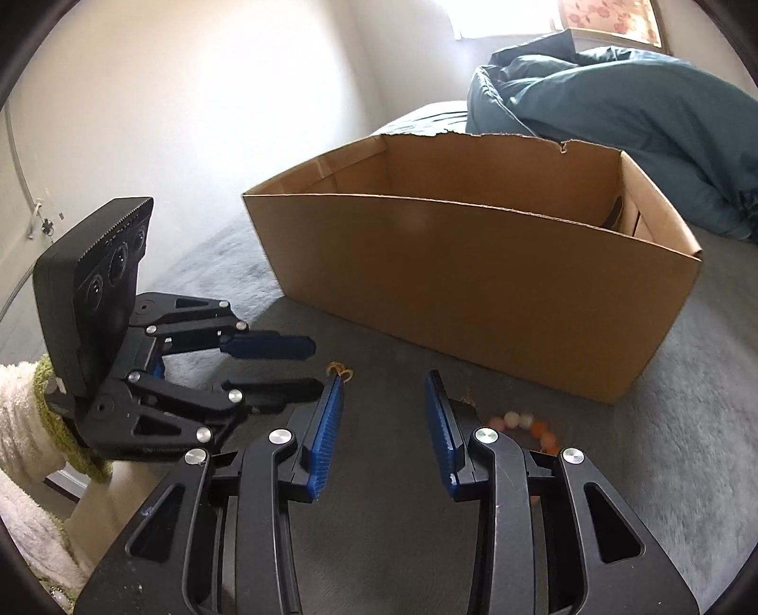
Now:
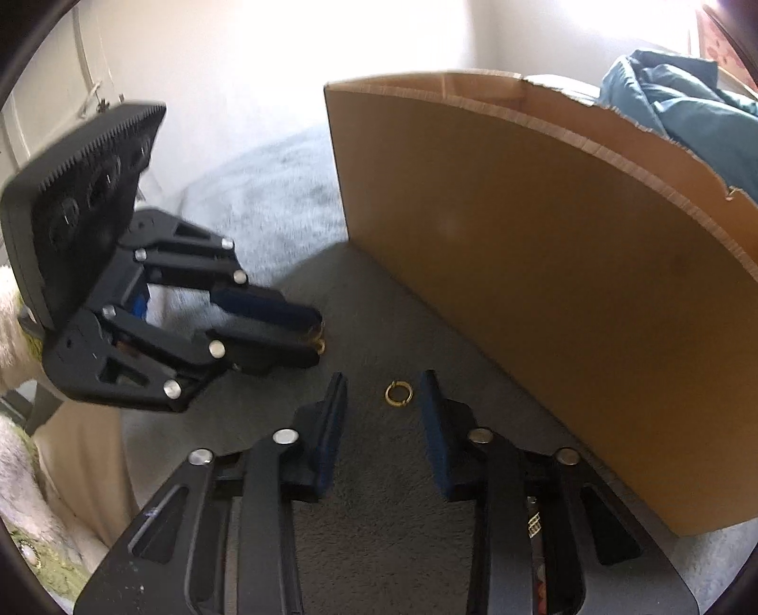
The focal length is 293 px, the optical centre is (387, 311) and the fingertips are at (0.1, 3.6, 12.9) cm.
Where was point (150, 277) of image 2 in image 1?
[162, 348]
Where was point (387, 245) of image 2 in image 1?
[317, 294]
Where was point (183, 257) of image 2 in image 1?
[189, 322]
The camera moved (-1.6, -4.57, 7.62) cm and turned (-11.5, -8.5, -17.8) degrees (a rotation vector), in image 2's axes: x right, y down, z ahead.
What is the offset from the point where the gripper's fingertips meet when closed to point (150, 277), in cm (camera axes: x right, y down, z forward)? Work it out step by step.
Same point in image 1: (162, 348)
Lens distortion: too large to triangulate
Estimated depth ≈ 12.3 cm
Right of the camera ≈ -13.3 cm
Down from the camera ≈ -1.9 cm
From the fingertips = (right, down, depth) − fingertips = (-13.3, -1.9, 12.3) − (0.1, 3.6, 12.9) = (-13.4, -5.5, -0.6) cm
Is that point where the fingertips would close? no
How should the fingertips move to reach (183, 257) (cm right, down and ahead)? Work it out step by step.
Same point in image 1: (189, 322)
Lens distortion: too large to triangulate
Estimated depth ≈ 13.4 cm
Right of the camera ≈ -11.5 cm
Down from the camera ≈ -3.1 cm
From the fingertips = (right, down, depth) − fingertips = (-11.5, -3.1, 13.4) − (0.1, 3.6, 12.9) = (-11.6, -6.7, 0.5) cm
Is that point where the fingertips would close? no
